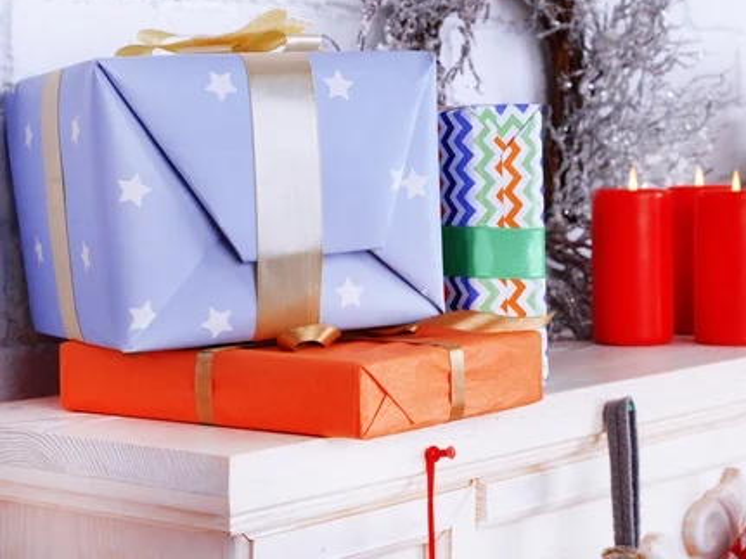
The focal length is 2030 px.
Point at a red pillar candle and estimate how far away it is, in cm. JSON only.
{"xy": [632, 265], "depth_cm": 166.5}
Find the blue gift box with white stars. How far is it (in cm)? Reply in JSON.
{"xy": [203, 194], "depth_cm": 127.4}
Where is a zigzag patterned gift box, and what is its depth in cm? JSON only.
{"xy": [492, 208], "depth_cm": 142.6}
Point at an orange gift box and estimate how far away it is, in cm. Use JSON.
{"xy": [314, 383], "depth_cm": 125.1}
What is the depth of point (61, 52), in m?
1.490
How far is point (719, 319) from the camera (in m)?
1.665
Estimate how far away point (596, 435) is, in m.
1.447
